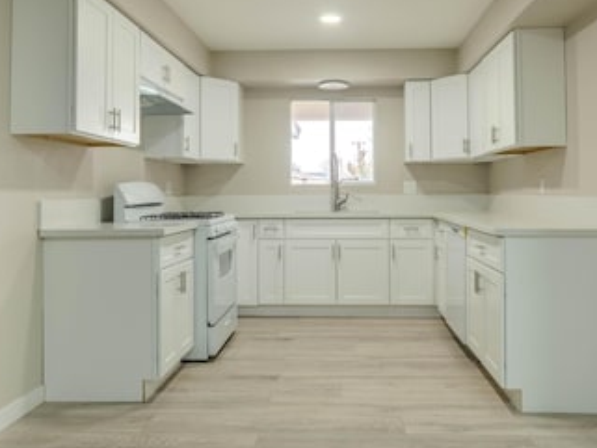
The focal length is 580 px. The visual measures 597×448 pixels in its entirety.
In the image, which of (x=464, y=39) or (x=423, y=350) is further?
(x=464, y=39)

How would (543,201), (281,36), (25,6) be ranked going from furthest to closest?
1. (281,36)
2. (543,201)
3. (25,6)

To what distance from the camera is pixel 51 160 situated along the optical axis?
3.25 m

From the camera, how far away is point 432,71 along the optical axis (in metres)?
5.21

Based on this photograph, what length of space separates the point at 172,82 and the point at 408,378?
104 inches

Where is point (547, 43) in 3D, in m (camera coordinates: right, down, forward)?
(1.58, -1.14, 3.48)

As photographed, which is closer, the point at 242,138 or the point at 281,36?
the point at 281,36

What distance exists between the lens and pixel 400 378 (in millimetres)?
3524

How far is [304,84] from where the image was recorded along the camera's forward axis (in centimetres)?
555

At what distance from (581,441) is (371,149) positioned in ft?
12.1

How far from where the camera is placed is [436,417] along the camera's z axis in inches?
115

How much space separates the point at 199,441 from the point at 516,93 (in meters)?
2.67

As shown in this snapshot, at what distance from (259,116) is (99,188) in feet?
7.82

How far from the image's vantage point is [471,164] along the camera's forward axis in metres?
5.63

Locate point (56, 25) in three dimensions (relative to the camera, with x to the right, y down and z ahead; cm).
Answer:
(-117, -98, 280)

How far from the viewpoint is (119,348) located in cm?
318

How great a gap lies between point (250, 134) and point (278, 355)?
8.52ft

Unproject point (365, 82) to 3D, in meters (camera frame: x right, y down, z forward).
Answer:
(0.65, -1.37, 5.42)

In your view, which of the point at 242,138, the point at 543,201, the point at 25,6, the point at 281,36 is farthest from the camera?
the point at 242,138

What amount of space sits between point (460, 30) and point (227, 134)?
7.39ft

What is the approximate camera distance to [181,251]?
360cm

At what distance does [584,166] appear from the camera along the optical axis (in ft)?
10.7

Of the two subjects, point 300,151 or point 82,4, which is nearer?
point 82,4
